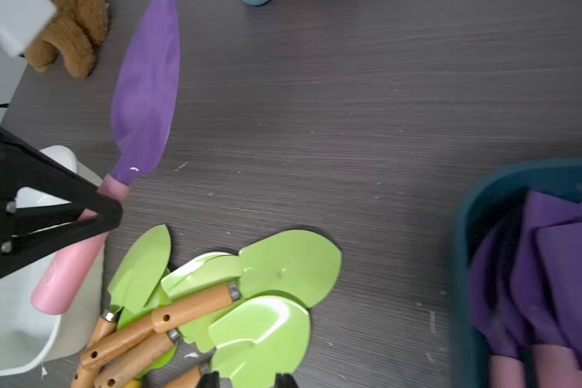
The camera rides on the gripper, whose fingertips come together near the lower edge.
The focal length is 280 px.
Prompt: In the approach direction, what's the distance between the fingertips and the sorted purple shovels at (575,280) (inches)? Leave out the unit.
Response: 3.5

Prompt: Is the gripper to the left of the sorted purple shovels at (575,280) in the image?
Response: Yes

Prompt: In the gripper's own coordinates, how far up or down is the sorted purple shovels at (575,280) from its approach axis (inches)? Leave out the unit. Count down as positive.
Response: 0.8

